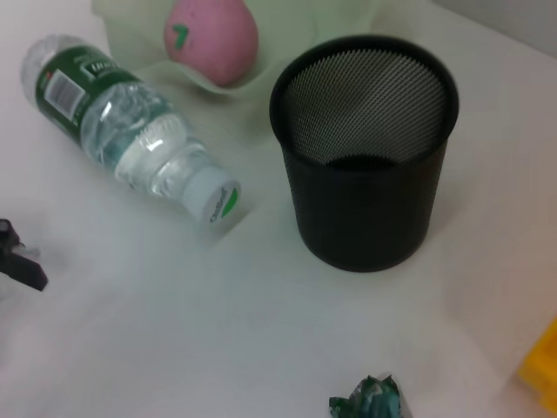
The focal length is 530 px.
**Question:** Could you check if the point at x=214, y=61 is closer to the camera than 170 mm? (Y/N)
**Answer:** N.

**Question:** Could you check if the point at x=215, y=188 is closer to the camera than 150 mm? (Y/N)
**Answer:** N.

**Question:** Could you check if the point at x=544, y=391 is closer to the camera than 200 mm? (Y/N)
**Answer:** N.

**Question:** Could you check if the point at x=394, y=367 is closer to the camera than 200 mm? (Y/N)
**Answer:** N.

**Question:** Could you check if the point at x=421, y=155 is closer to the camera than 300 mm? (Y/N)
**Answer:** Y.

